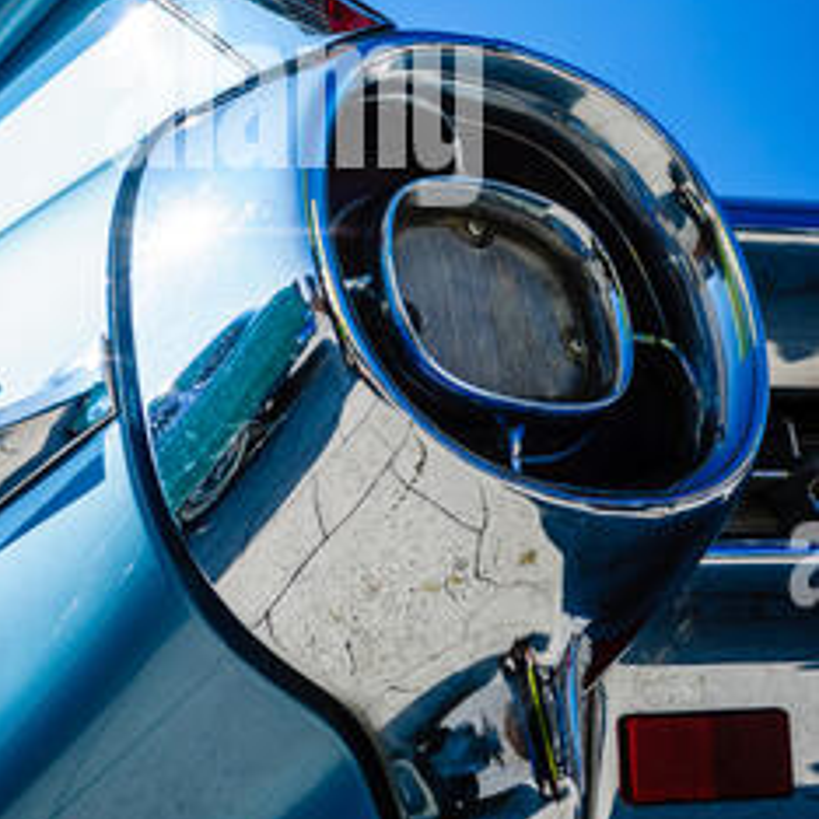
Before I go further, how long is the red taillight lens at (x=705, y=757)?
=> 10.9 cm or so.
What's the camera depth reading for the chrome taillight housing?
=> 94.9 cm or so.
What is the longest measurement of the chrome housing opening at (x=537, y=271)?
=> I make the chrome housing opening at (x=537, y=271) about 28.1 cm.
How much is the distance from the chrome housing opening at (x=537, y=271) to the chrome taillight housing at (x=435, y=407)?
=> About 14.2 cm, straight-line.
